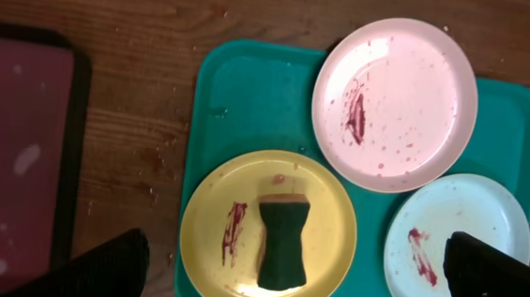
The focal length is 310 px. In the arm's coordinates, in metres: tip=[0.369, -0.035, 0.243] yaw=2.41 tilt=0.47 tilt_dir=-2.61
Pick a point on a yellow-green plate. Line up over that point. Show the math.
Yellow-green plate: at (247, 178)
Going straight down, the gripper lands at: (263, 167)
Gap right in the picture ≈ -0.017 m
Gap up in the picture ≈ -0.013 m
Picture right, in the arm's axes = (cos(yaw), sin(yaw)) = (cos(2.41), sin(2.41)) = (-0.744, 0.668)
Picture up, in the arm's axes = (-sin(yaw), cos(yaw)) = (-0.668, -0.744)
Move = gap right · picture right + gap up · picture up = -0.017 · (-0.744, 0.668) + (-0.013) · (-0.668, -0.744) = (0.021, -0.002) m
New position = tip + move = (0.369, -0.035) + (0.021, -0.002) = (0.390, -0.037) m
Length of the move = √(0.021² + (-0.002)²) = 0.021 m
Lined up already (within 0.02 m)? 0.021 ≥ 0.02, so no
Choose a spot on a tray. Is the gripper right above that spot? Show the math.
Tray: at (251, 112)
Going straight down, the gripper lands at: (263, 167)
Gap right in the picture ≈ -0.012 m
Gap up in the picture ≈ 0.059 m
Picture right, in the arm's axes = (cos(yaw), sin(yaw)) = (cos(2.41), sin(2.41)) = (-0.744, 0.668)
Picture up, in the arm's axes = (-sin(yaw), cos(yaw)) = (-0.668, -0.744)
Move = gap right · picture right + gap up · picture up = -0.012 · (-0.744, 0.668) + 0.059 · (-0.668, -0.744) = (-0.030, -0.052) m
New position = tip + move = (0.369, -0.035) + (-0.030, -0.052) = (0.339, -0.087) m
Length of the move = √((-0.030)² + (-0.052)²) = 0.060 m
Lined up (within 0.02 m)? 0.060 ≥ 0.02, so no
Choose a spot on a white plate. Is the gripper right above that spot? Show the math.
White plate: at (463, 202)
Going straight down, the gripper lands at: (263, 167)
Gap right in the picture ≈ 0.243 m
Gap up in the picture ≈ -0.045 m
Picture right, in the arm's axes = (cos(yaw), sin(yaw)) = (cos(2.41), sin(2.41)) = (-0.744, 0.668)
Picture up, in the arm's axes = (-sin(yaw), cos(yaw)) = (-0.668, -0.744)
Move = gap right · picture right + gap up · picture up = 0.243 · (-0.744, 0.668) + (-0.045) · (-0.668, -0.744) = (-0.151, 0.196) m
New position = tip + move = (0.369, -0.035) + (-0.151, 0.196) = (0.218, 0.161) m
Length of the move = √((-0.151)² + 0.196²) = 0.247 m
Lined up (within 0.02 m)? 0.247 ≥ 0.02, so no
